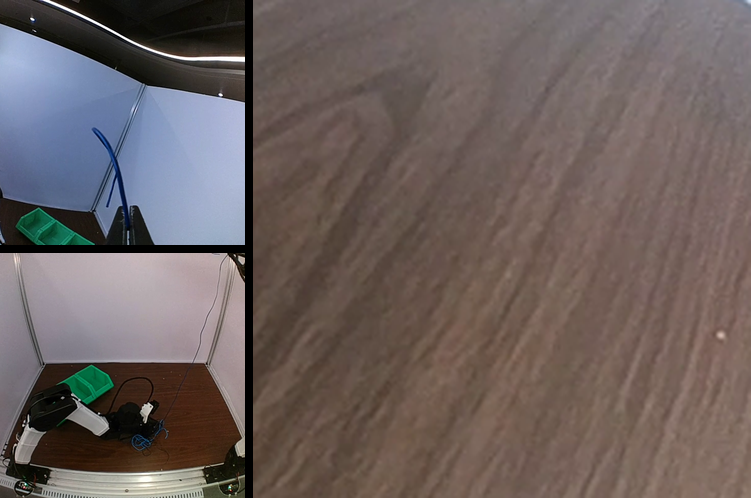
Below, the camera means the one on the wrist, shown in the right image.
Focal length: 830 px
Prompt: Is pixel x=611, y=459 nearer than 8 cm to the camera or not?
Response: No.

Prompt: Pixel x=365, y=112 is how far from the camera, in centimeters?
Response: 21.1 cm.

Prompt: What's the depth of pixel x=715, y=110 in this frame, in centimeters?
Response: Roughly 30.1 cm.

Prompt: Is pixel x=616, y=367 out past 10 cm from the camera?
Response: Yes.

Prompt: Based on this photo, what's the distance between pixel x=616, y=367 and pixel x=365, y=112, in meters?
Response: Roughly 0.090 m in a straight line.

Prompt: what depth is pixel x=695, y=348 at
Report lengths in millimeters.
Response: About 201 mm from the camera.

